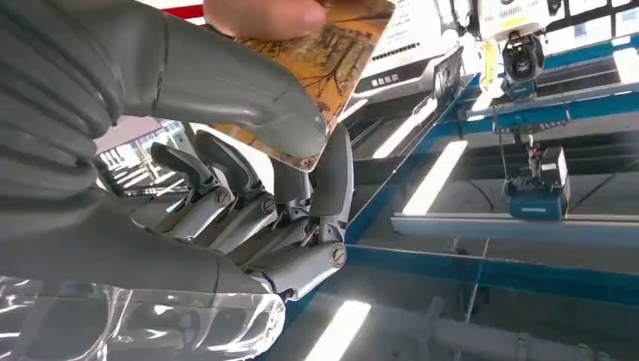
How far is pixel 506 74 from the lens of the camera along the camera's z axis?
1.765 metres

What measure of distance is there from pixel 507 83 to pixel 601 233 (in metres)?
0.976

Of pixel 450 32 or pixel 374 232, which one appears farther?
pixel 374 232

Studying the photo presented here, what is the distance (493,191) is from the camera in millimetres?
2883

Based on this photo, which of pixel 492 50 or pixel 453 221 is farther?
pixel 453 221

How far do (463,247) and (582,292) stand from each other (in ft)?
2.538

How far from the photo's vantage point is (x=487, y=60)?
1636 mm

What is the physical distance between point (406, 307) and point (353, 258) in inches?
22.75

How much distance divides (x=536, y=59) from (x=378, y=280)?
5.515 ft

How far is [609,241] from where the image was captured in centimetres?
175.9

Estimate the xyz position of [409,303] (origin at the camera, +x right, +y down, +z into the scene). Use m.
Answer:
(0.586, 0.795, 2.136)

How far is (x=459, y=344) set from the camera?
1786 mm

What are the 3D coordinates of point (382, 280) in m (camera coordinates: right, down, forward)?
(0.452, 0.716, 2.376)

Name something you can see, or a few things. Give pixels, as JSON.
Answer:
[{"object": "card", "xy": [332, 68]}]

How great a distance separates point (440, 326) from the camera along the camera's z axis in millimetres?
1914

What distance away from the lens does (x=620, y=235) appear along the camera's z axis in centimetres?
171.8

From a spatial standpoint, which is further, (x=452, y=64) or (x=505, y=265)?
(x=452, y=64)

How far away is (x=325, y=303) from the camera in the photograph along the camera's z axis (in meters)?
2.348
